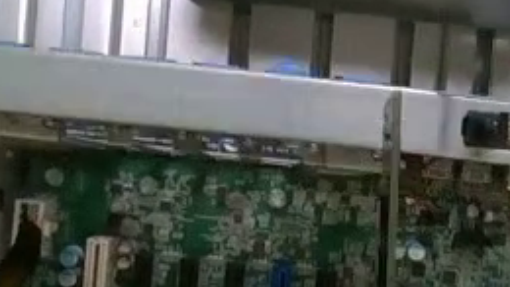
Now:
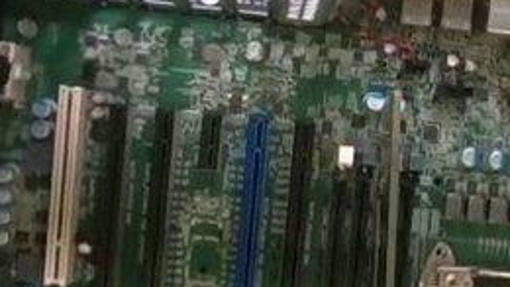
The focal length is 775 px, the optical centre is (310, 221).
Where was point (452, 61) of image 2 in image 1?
[471, 212]
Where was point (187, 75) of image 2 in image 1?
[210, 222]
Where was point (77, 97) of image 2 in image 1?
[104, 249]
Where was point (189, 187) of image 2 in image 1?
out of view
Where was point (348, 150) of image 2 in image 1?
out of view
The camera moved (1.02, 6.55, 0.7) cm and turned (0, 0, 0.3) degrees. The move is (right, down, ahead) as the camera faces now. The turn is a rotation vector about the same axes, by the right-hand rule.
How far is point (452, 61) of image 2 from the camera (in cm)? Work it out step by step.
In image 1: (471, 212)
Lens distortion: small
With the camera's turn undone = (471, 212) rotated by (0, 0, -0.3) degrees = (471, 211)
Shift in y = 211 - 61 = 150 px
Pixels from centre = 211 - 221 = -10 px
Depth = (focal length * move down - pixels from centre * move ahead) / shift = (775 * 6.55 - (-10) * 0.7) / 150 = (5076.25 - (-7)) / 150 = 5083.25 / 150 = 33.9 cm
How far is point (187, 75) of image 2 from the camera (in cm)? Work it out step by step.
In image 1: (210, 222)
Lens distortion: small
With the camera's turn undone = (210, 222) rotated by (0, 0, -0.3) degrees = (210, 223)
Shift in y = 223 - 75 = 148 px
Pixels from centre = 223 - 221 = 2 px
Depth = (focal length * move down - pixels from centre * move ahead) / shift = (775 * 6.55 - 2 * 0.7) / 148 = (5076.25 - 1.4) / 148 = 5074.85 / 148 = 34.3 cm
